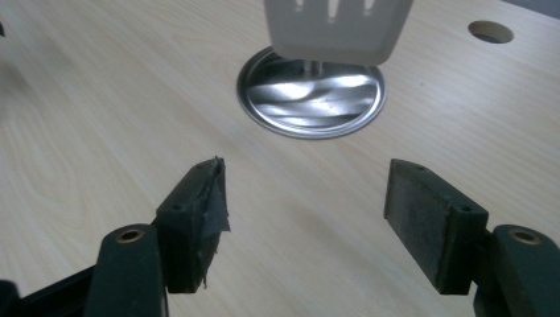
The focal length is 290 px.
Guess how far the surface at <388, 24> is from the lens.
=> The camera is 150 mm from the surface at <388, 24>.
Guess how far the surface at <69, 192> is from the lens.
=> The camera is 225 mm from the surface at <69, 192>.
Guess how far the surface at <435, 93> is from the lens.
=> The camera is 283 mm from the surface at <435, 93>.
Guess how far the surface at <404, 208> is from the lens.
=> The camera is 89 mm from the surface at <404, 208>.
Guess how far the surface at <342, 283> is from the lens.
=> The camera is 185 mm from the surface at <342, 283>.
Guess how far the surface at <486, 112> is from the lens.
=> The camera is 268 mm from the surface at <486, 112>.
